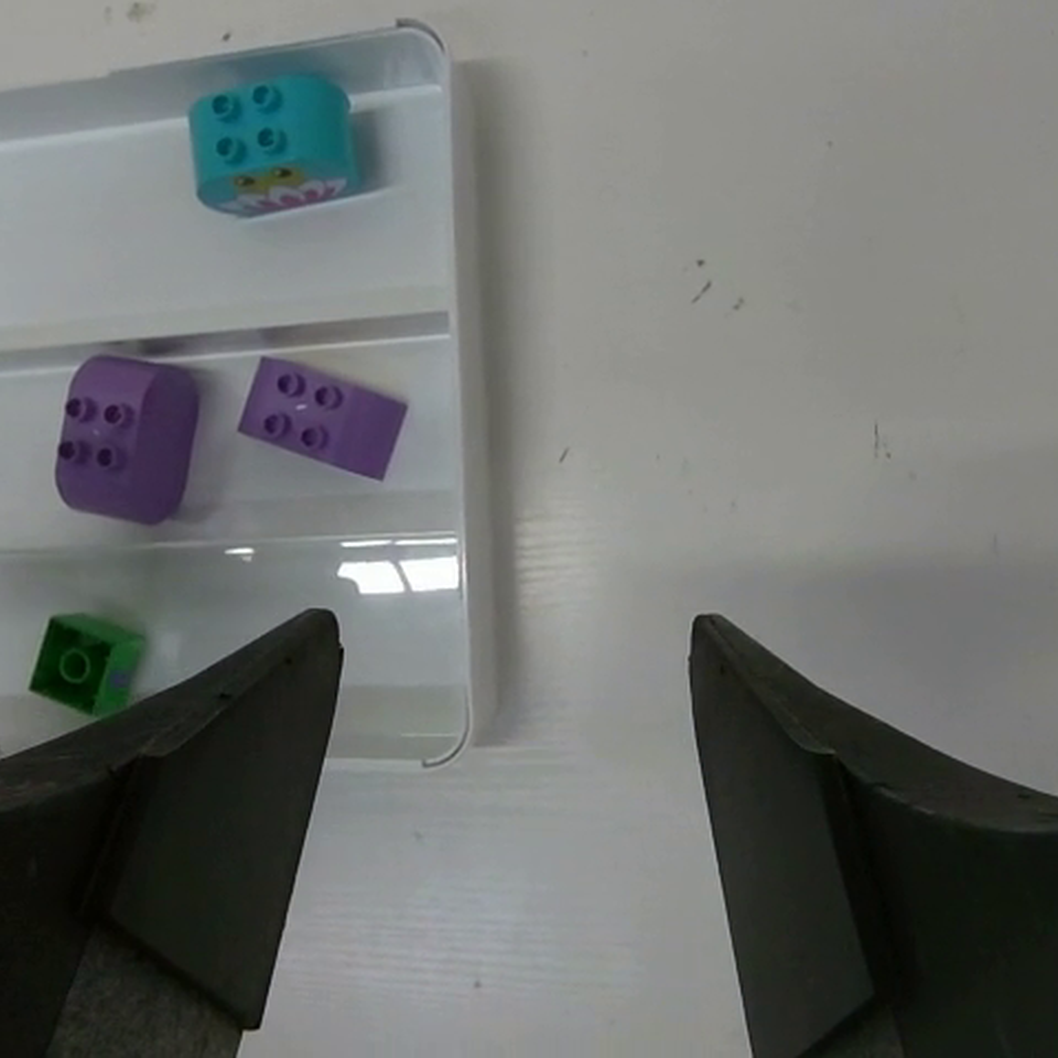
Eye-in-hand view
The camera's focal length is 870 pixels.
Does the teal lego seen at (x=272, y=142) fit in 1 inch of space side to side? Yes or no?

No.

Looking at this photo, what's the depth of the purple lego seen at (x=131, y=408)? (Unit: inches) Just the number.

12.5

